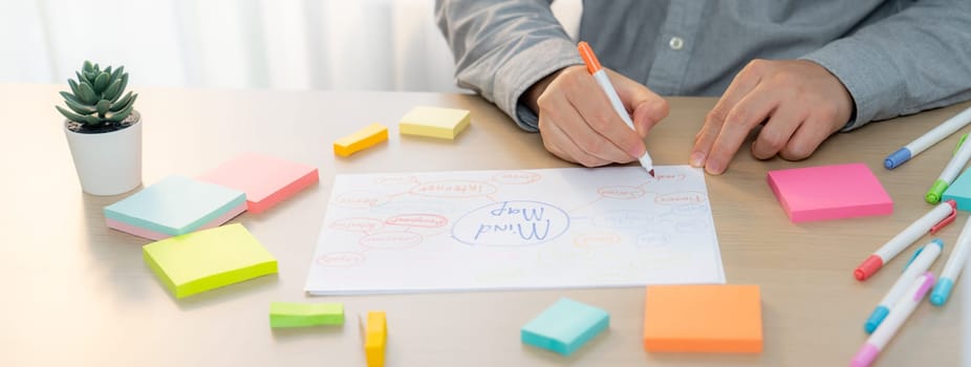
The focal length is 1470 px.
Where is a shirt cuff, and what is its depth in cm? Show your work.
Location: (862, 79)
Edge pixels: (833, 42), (892, 115)
Span in pixels = √((892 - 833)² + (115 - 42)²) = 94 px
Actual span ≈ 7.2 cm
Distance = focal length · actual span / span in pixels = 1470 · 7.2 / 94 = 112.6 cm
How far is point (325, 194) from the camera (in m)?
1.028
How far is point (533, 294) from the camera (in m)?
0.885
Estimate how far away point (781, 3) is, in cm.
126.7
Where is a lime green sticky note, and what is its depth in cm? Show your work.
Location: (208, 259)
Edge pixels: (147, 263), (272, 255)
Span in pixels = √((272 - 147)² + (263 - 255)²) = 125 px
Actual span ≈ 7.8 cm
Distance = focal length · actual span / span in pixels = 1470 · 7.8 / 125 = 91.7 cm
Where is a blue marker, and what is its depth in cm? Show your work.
Location: (905, 282)
Edge pixels: (865, 329), (939, 239)
Span in pixels = √((939 - 865)² + (329 - 239)²) = 117 px
Actual span ≈ 7.0 cm
Distance = focal length · actual span / span in pixels = 1470 · 7.0 / 117 = 87.9 cm
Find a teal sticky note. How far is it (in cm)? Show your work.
Location: (175, 206)
Edge pixels: (105, 215), (245, 197)
Span in pixels = √((245 - 105)² + (215 - 197)²) = 141 px
Actual span ≈ 9.5 cm
Distance = focal length · actual span / span in pixels = 1470 · 9.5 / 141 = 99.0 cm
